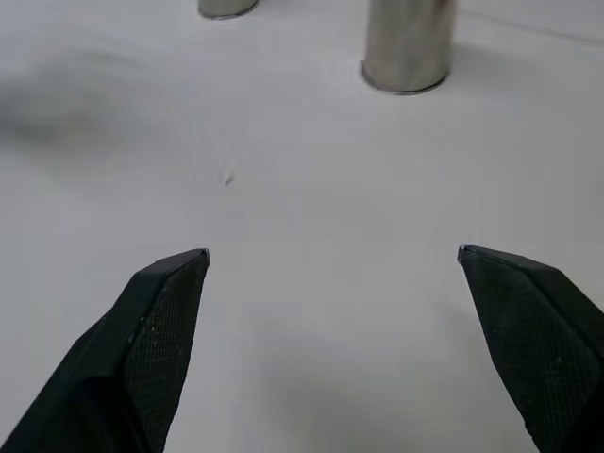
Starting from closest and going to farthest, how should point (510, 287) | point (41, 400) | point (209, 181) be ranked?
point (41, 400)
point (510, 287)
point (209, 181)

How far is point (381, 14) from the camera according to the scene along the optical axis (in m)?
0.230

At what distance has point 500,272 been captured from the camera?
83 millimetres

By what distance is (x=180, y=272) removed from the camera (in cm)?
8.1

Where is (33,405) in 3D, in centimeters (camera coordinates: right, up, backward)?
(-4.1, -2.8, -5.6)

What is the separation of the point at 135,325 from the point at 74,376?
11 mm

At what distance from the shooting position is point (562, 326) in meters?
0.063

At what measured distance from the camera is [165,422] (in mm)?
70

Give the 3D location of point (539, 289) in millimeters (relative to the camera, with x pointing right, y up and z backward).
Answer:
(46, -12, -70)

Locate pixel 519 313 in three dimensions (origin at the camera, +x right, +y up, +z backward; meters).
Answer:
(0.045, -0.018, -0.075)

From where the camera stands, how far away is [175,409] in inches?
2.96

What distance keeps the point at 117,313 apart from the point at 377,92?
23.4cm

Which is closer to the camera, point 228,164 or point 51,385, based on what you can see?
point 51,385

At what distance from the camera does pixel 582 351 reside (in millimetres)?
59

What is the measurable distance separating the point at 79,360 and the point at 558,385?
0.263ft

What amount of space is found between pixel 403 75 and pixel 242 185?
0.131 metres

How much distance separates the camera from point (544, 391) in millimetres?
67

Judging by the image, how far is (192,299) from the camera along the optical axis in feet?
0.289

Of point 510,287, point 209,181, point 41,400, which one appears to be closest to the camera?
point 41,400

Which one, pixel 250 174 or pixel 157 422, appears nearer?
pixel 157 422

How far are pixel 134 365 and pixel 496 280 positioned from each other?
7.7 cm

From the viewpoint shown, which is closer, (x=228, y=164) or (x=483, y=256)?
(x=483, y=256)
